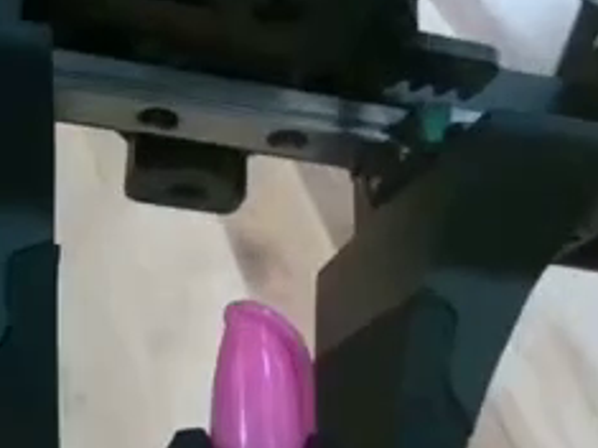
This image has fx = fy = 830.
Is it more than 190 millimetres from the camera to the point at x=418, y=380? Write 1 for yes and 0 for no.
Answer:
0
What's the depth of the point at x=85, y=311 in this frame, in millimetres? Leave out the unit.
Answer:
285
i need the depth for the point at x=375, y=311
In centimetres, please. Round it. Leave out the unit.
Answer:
12
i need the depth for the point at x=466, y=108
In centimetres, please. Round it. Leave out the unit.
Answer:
13
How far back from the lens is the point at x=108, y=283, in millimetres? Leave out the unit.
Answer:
297
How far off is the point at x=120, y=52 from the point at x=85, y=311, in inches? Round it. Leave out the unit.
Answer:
7
